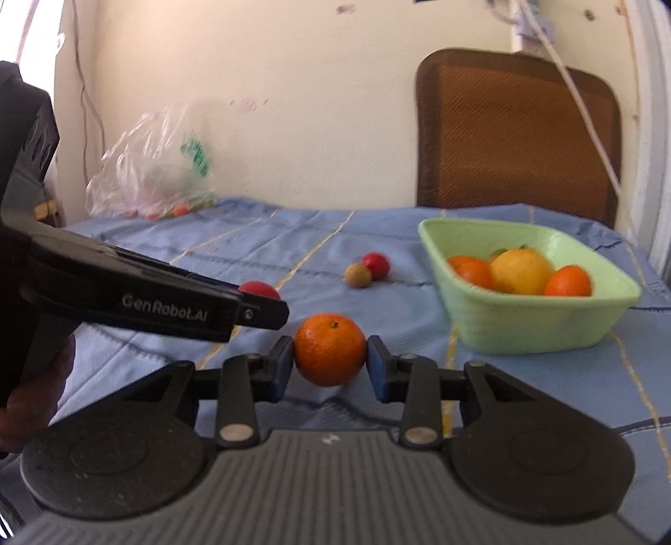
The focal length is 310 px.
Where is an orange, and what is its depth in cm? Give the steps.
Position in the image: (329, 345)
Edges: (330, 313), (330, 386)
Span in the image = 386 - 313 = 73 px
Actual span: about 3.1 cm
Depth = focal length * actual span / span in the image = 310 * 3.1 / 73 = 13.2 cm
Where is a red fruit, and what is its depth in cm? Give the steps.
Position in the image: (376, 262)
Edges: (369, 252), (386, 276)
Span in the image = sqrt((386 - 369)^2 + (276 - 252)^2) = 29 px
Actual span: about 2.8 cm
Depth = focal length * actual span / span in the image = 310 * 2.8 / 29 = 29.9 cm
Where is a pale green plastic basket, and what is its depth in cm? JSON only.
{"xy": [492, 322], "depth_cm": 16.8}
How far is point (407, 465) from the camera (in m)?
0.048
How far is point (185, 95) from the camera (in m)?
0.563
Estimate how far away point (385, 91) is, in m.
0.454
